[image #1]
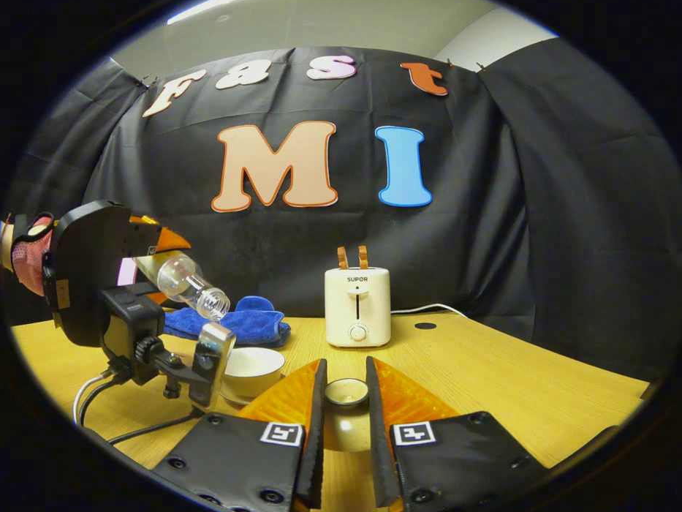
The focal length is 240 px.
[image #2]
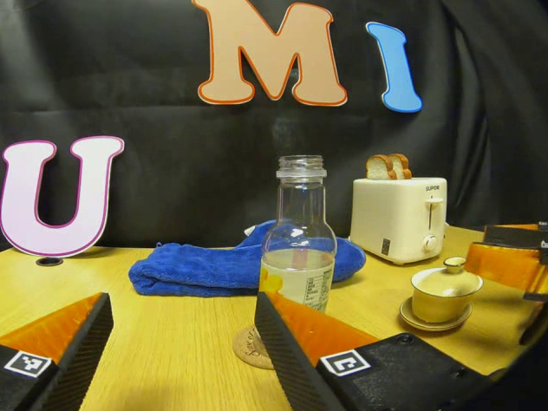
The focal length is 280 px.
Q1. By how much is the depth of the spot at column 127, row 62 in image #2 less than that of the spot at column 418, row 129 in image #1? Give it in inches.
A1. 7 inches

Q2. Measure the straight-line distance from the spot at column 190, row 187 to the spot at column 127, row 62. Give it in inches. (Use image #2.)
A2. about 15 inches

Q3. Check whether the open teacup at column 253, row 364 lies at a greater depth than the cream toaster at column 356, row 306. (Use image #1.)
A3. no

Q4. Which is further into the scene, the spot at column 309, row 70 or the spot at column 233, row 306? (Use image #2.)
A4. the spot at column 309, row 70

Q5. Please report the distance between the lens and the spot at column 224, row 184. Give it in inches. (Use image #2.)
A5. about 26 inches

